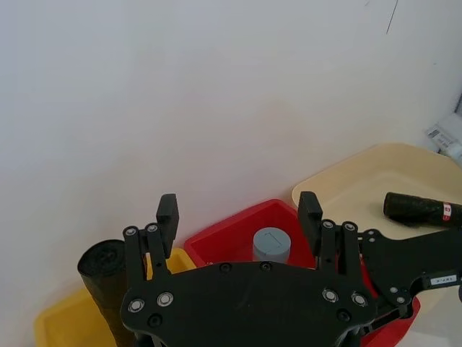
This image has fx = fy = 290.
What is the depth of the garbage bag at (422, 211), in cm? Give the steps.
Actual size ≈ 4.8 cm
Edge pixels: (421, 225), (425, 198)
Size in the image = √((425 − 421)² + (225 − 198)²) = 27 px
Distance = focal length × actual size / size in the image = 290 × 4.8 / 27 = 51.6 cm
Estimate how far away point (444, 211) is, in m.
0.467
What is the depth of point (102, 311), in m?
0.264
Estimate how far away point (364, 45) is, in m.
0.448
